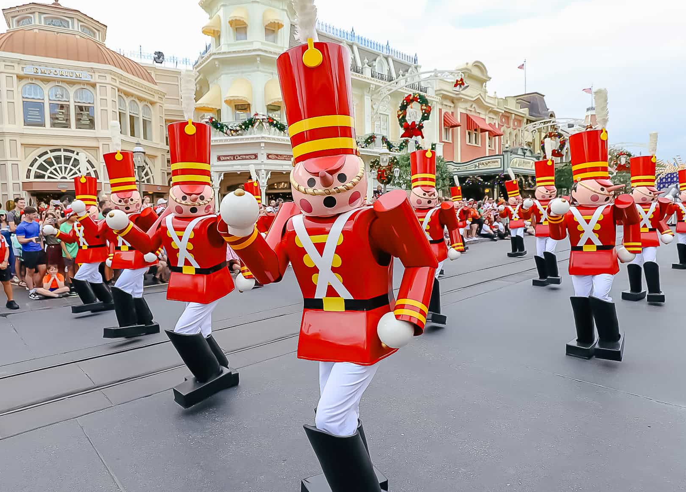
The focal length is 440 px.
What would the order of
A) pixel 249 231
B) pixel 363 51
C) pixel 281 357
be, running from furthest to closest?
pixel 363 51, pixel 281 357, pixel 249 231

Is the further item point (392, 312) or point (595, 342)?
point (595, 342)

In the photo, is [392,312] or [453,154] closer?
[392,312]

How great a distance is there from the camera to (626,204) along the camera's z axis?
12.7ft

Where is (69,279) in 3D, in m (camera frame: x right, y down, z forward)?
(-5.14, 0.62, 8.36)

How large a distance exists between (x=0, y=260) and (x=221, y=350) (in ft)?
14.2

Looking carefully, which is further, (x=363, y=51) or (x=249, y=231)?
(x=363, y=51)

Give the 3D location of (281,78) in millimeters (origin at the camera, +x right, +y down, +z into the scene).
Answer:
(-306, -837, 2193)

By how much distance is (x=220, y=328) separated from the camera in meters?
5.38

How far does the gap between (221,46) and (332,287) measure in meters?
18.2

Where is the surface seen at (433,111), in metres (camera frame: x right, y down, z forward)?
(4.95, -7.33, 23.89)

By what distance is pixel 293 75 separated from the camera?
2.10 m

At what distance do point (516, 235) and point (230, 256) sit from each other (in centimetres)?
872

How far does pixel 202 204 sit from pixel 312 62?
1.95m

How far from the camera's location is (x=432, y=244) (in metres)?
5.50

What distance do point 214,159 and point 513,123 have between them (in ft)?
72.5

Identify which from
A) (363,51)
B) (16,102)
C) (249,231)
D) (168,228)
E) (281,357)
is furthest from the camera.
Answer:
(363,51)

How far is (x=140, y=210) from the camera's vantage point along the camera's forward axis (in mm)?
5134

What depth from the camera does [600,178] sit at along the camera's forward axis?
160 inches

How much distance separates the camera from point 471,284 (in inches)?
307

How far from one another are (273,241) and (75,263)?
24.8ft

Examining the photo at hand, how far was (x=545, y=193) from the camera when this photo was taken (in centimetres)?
706

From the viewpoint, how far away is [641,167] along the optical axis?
621cm
